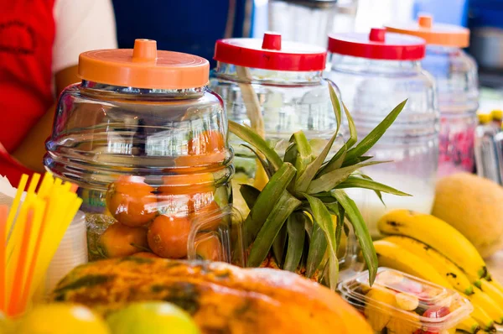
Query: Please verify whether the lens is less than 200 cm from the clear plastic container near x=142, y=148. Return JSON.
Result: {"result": true}
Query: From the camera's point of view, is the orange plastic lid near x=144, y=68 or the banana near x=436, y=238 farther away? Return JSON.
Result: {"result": "banana"}
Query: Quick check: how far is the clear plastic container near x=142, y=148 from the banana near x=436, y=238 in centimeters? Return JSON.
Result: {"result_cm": 57}
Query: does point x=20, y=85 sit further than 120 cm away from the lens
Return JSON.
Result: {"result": true}
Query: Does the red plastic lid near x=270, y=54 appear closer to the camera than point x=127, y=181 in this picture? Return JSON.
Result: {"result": false}
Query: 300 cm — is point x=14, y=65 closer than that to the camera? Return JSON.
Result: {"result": true}
